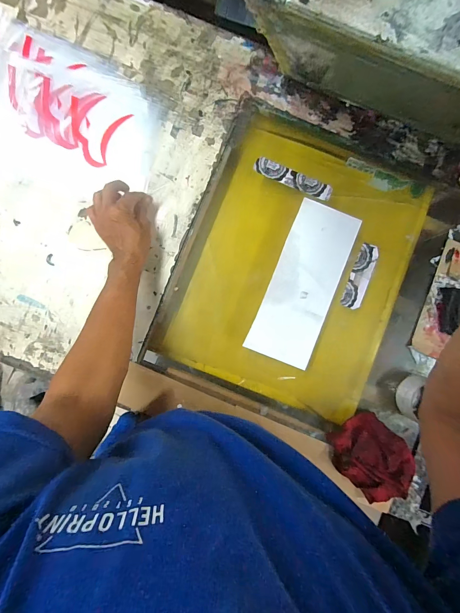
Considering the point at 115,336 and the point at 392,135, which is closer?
the point at 115,336

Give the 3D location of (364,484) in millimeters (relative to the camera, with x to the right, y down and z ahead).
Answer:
(232, 309, 508)

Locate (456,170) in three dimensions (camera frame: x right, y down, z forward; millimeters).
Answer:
(420, -252, 544)

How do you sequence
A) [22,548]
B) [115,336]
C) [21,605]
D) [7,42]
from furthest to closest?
[7,42], [115,336], [22,548], [21,605]

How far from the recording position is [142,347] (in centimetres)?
53.1

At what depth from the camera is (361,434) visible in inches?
20.33

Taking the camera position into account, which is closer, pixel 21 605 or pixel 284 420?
pixel 21 605

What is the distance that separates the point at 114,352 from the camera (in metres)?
0.390

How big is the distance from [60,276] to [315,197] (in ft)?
1.597

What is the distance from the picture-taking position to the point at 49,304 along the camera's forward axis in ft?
1.726

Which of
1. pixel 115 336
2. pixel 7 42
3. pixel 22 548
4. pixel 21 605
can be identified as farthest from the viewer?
pixel 7 42

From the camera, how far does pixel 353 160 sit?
581 millimetres

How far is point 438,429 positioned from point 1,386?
1.495 metres

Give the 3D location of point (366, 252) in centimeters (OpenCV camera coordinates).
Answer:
(25.1, -9.9, 53.9)

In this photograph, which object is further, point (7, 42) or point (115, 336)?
point (7, 42)

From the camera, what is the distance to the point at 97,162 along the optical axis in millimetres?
526

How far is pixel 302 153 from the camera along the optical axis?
588mm

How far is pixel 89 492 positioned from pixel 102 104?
1.962 ft

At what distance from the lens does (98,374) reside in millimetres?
366

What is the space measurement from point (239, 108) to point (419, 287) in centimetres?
47.2

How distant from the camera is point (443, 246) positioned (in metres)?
0.546

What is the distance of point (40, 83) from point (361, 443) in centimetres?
84.6

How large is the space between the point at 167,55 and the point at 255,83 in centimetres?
16.8
